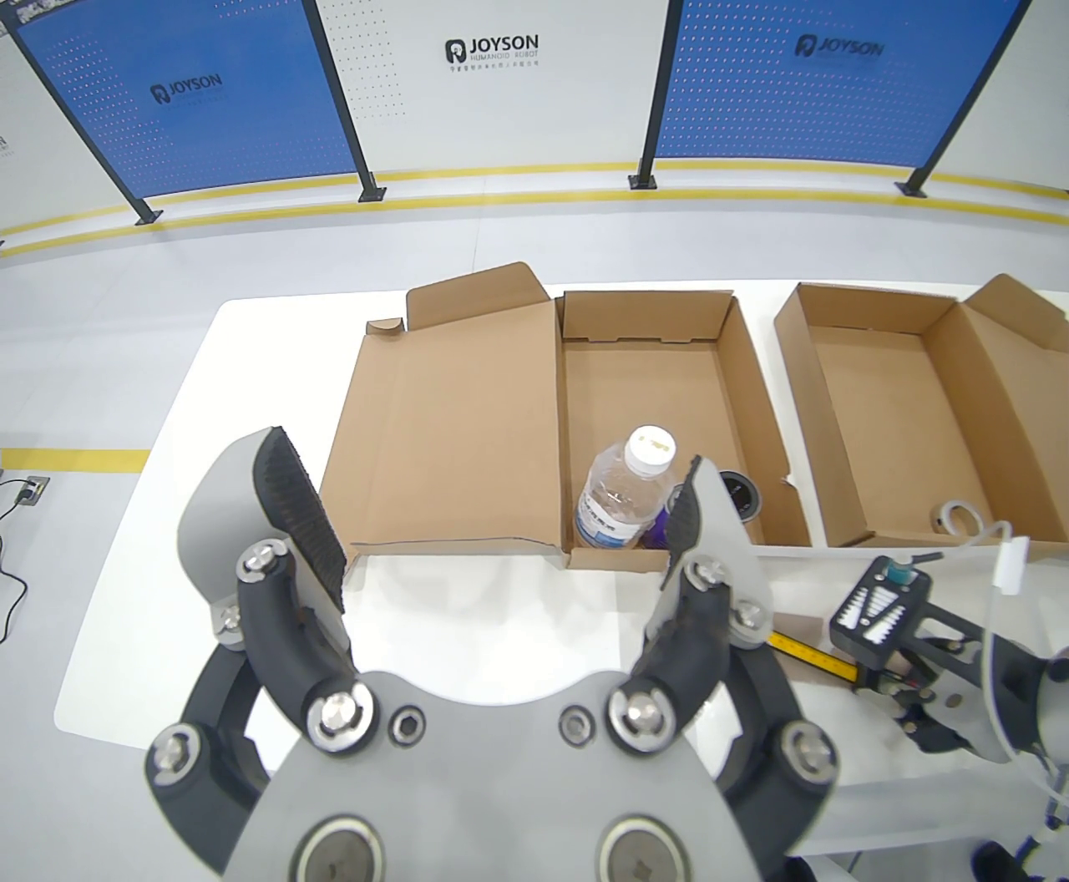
In this gripper camera view, is the white cap seen at (651, 448) too wide to fit between fingers that open to 20mm?
Yep
So if the white cap seen at (651, 448) were to go to where the bottle seen at (629, 482) is, what's that move in the camera's left/right, up/down and forward/back? Report lengths in mm. Positive means right and down and forward.
-8, 24, 24
